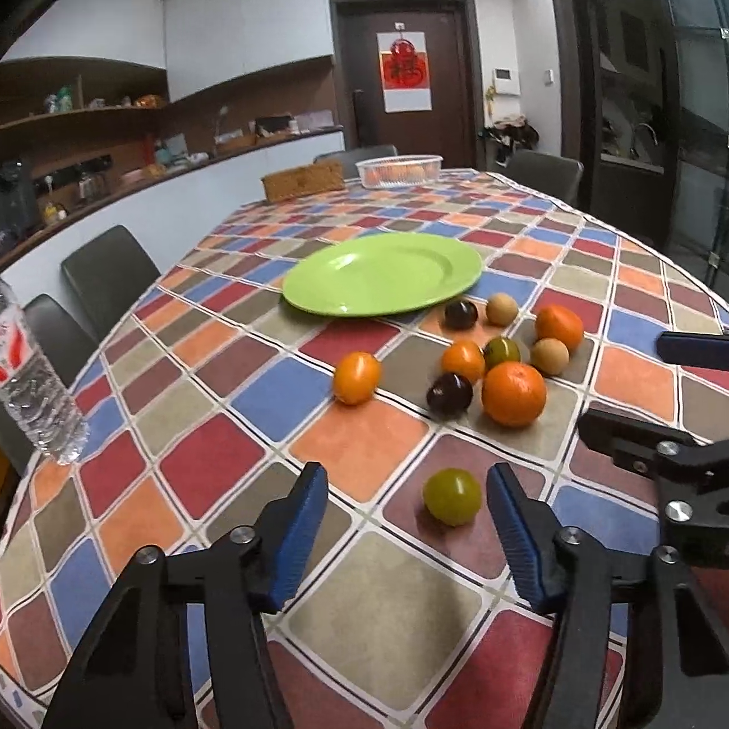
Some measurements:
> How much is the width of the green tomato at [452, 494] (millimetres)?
26
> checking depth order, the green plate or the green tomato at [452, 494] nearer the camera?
green tomato
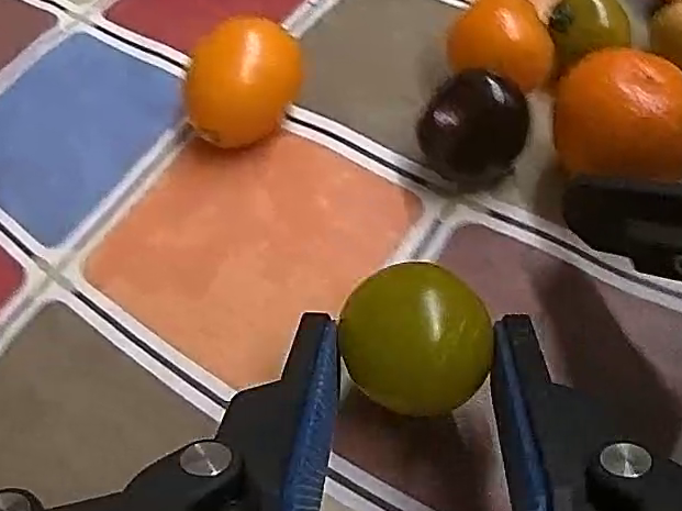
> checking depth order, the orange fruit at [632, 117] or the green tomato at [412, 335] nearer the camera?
green tomato
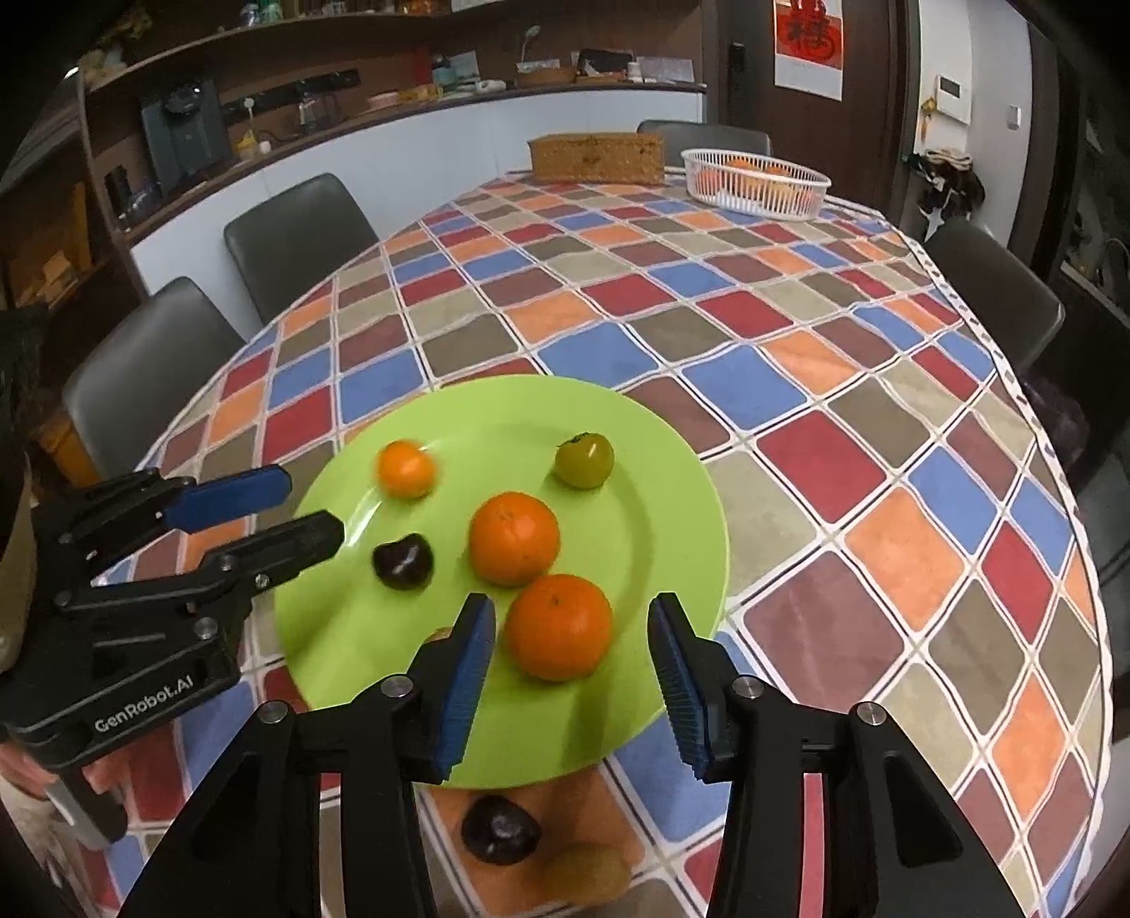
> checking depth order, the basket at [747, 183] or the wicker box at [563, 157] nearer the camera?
basket
